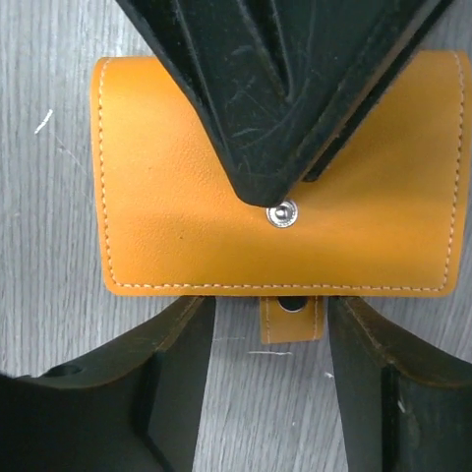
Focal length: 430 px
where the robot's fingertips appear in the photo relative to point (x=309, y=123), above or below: below
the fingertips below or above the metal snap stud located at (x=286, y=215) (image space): below
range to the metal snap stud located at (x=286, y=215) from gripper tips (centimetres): 4.0
